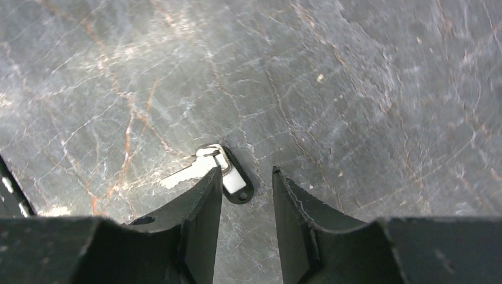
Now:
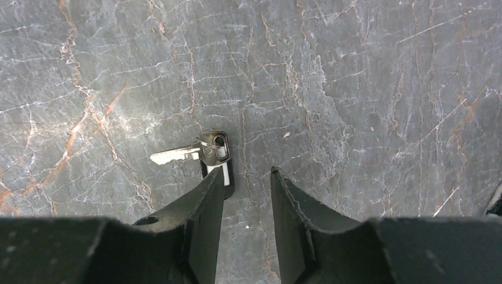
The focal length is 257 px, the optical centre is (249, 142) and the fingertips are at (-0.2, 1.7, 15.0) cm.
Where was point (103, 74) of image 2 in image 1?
[135, 77]
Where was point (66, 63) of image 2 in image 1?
[105, 77]
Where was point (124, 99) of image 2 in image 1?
[157, 92]
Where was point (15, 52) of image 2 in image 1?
[69, 81]
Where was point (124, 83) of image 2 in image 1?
[153, 78]
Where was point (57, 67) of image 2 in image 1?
[100, 82]
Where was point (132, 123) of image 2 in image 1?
[171, 112]
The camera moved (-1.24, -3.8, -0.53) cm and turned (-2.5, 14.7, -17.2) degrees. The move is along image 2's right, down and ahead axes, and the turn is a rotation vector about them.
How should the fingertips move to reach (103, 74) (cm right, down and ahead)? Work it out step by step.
Same point in image 1: (135, 77)
Lens distortion: small
With the camera's turn undone = (135, 77) rotated by (2.5, -14.7, 17.2) degrees = (75, 6)
Shift in y = 6 − 74 = -68 px
Pixels from centre = 6 − 142 = -136 px
Depth = (focal length × move down − pixels from centre × move ahead) / shift = (257 × (-3.8) − (-136) × (-0.53)) / (-68) = (-976.6 − 72.08) / (-68) = -1048.68 / (-68) = 15.4 cm
Right of the camera ≈ -8.9 cm
Down from the camera ≈ -4.2 cm
Offset = (right, down, depth) − fingertips = (-8.9, -4.2, 15.4) − (-0.2, 1.7, 15.0) = (-8.7, -5.9, 0.4) cm
Is that point where the fingertips would close? no
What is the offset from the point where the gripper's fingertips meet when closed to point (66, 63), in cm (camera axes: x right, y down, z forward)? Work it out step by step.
Same point in image 1: (105, 77)
Lens distortion: small
With the camera's turn undone = (105, 77) rotated by (2.5, -14.7, 17.2) degrees = (35, -9)
Shift in y = -9 − 63 = -72 px
Pixels from centre = -9 − 142 = -151 px
Depth = (focal length × move down − pixels from centre × move ahead) / shift = (257 × (-3.8) − (-151) × (-0.53)) / (-72) = (-976.6 − 80.03) / (-72) = -1056.63 / (-72) = 14.7 cm
Right of the camera ≈ -10.6 cm
Down from the camera ≈ -4.6 cm
Offset = (right, down, depth) − fingertips = (-10.6, -4.6, 14.7) − (-0.2, 1.7, 15.0) = (-10.4, -6.3, -0.3) cm
Is that point where the fingertips would close? no
